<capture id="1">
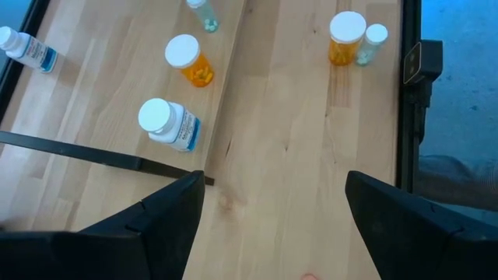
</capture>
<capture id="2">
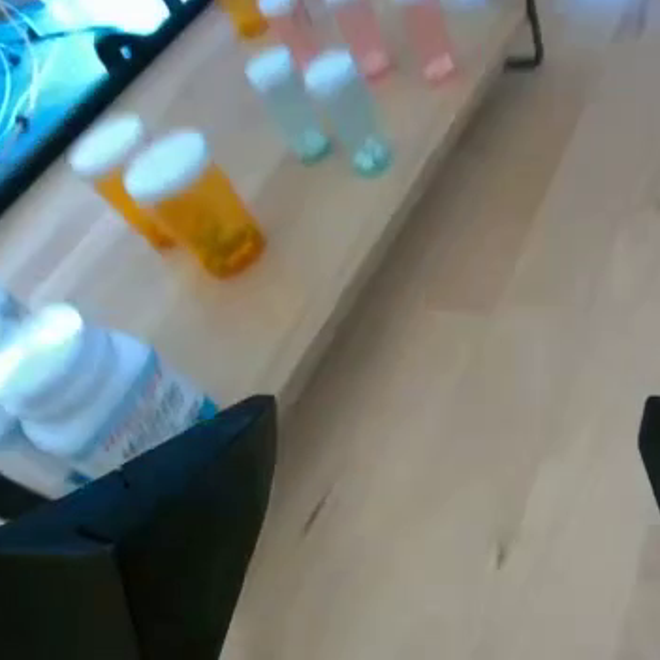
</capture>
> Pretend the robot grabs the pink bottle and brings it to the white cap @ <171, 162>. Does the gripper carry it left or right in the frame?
Left
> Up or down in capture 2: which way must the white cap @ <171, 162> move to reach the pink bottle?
Up
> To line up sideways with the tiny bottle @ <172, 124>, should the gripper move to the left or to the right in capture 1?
Left
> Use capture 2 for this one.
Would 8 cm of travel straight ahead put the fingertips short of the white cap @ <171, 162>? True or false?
True
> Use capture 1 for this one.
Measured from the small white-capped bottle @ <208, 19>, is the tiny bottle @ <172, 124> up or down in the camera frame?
Down
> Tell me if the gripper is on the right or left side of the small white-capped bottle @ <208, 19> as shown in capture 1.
Right
